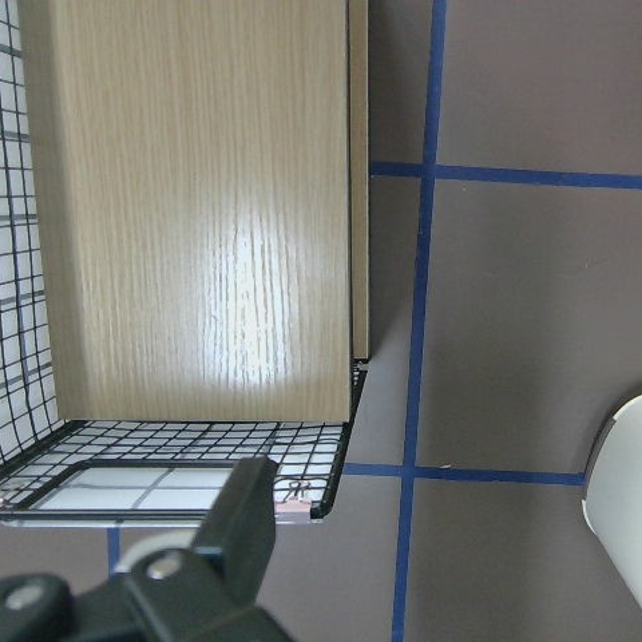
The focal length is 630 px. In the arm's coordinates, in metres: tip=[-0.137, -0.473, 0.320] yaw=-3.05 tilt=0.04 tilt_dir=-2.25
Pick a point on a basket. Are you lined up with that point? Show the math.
Basket: pixel (11, 308)
Where the gripper would land: (427, 295)
Gap right in the image ≈ -0.240 m
Gap up in the image ≈ 0.014 m (measured parallel to the ground, though from here the point appears below the landing spot)
Image right, in the arm's axes = (cos(yaw), sin(yaw)) = (cos(-3.05), sin(-3.05)) = (-0.996, -0.091)
Image up, in the arm's axes = (-sin(yaw), cos(yaw)) = (0.091, -0.996)
Move = gap right × image right + gap up × image up = -0.240 × (-0.996, -0.091) + 0.014 × (0.091, -0.996) = (0.240, 0.008) m
Goal = tip + move = (-0.137, -0.473) + (0.240, 0.008) = (0.103, -0.465) m
Length of the move = √(0.240² + 0.008²) = 0.240 m
Lined up (within 0.02 m)? 0.240 ≥ 0.02, so no
